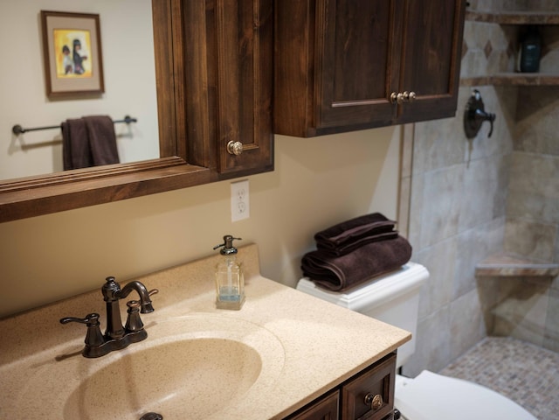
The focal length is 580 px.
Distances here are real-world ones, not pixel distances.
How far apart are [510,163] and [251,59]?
192 centimetres

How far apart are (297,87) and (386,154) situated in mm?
770

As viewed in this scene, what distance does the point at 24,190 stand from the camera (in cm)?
122

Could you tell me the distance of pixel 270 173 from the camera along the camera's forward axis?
1.78 m

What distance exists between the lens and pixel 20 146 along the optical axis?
122 centimetres

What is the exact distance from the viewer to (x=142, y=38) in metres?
1.37

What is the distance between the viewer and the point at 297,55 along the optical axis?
148cm

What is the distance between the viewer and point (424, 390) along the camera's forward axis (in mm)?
2008

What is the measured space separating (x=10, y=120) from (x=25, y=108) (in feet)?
0.13

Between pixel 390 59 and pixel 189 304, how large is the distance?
89 cm

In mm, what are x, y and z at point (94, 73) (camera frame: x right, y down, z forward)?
(-412, -305, 1290)

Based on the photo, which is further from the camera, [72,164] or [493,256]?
[493,256]

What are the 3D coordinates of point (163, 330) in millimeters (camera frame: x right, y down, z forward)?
(-290, 301, 1449)

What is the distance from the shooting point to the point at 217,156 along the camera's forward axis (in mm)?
1454

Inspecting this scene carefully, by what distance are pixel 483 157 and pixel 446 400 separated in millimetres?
1240

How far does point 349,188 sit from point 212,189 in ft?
1.97

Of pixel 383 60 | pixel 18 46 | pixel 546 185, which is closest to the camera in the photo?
pixel 18 46

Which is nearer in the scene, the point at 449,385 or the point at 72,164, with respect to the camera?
the point at 72,164

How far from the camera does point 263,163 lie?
156 centimetres

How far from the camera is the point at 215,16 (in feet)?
4.49

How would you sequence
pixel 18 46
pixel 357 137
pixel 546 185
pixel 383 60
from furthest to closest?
pixel 546 185 > pixel 357 137 > pixel 383 60 > pixel 18 46

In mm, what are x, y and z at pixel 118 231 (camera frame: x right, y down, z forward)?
(-411, 55, 1473)

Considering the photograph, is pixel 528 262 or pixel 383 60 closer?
pixel 383 60
